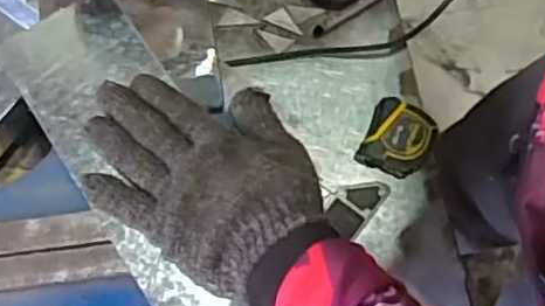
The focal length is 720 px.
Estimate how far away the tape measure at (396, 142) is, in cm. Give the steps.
Opposite edges: (413, 104), (384, 173)
True span ≈ 7.9 cm
Span in pixels = √((413 - 384)² + (173 - 104)²) = 75 px
Depth = focal length × true span / span in pixels = 720 × 7.9 / 75 = 75.8 cm
